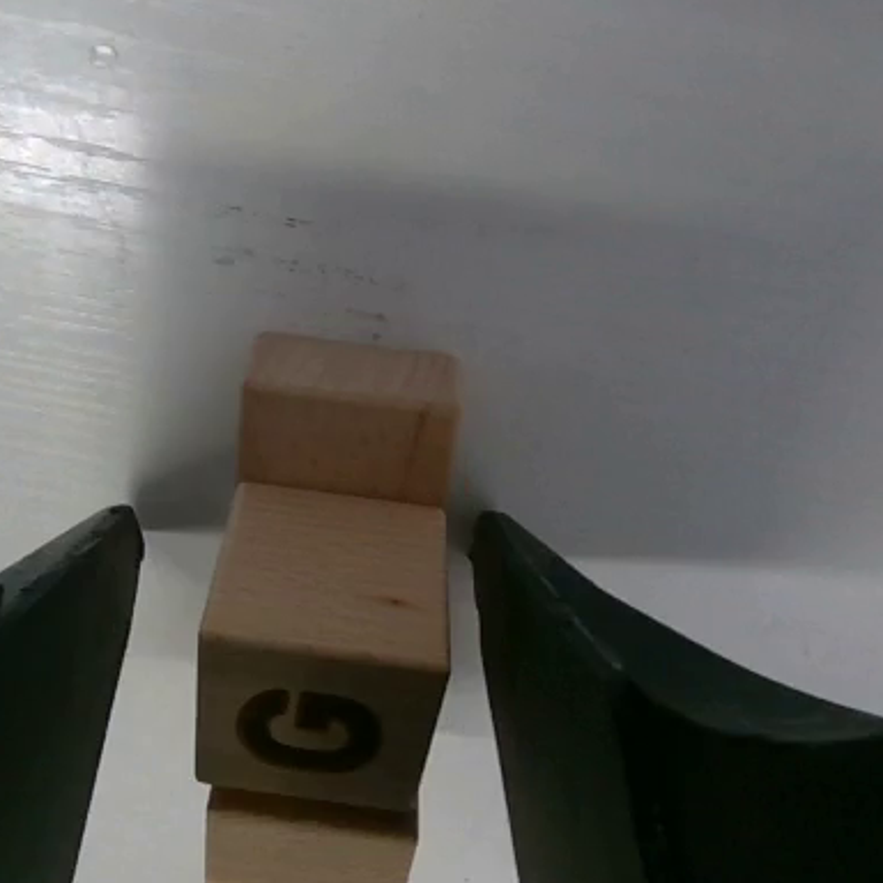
What is the current distance between the fingertips and the lettered tan block located at (x=325, y=631)? Use a full sentence.
The distance from the fingertips to the lettered tan block located at (x=325, y=631) is 4.0 cm.

How far the fingers are from the longer tan block located at (x=288, y=861)? Use a full sentence.
The separation between the fingertips and the longer tan block located at (x=288, y=861) measures 4.9 cm.

